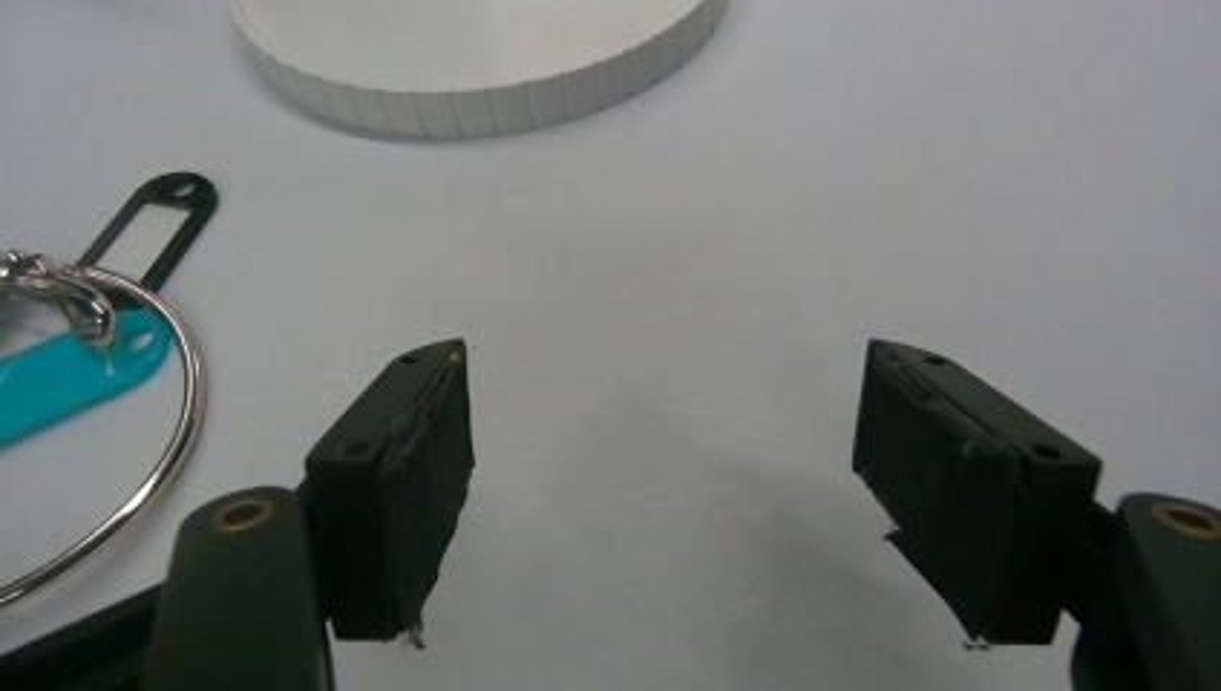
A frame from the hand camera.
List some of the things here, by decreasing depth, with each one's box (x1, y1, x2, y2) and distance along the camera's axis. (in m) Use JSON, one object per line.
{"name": "white round lid", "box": [233, 0, 729, 138], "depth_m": 0.180}
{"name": "black plastic key tag", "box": [78, 173, 219, 291], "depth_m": 0.171}
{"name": "teal plastic key tag", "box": [0, 308, 170, 446], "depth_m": 0.139}

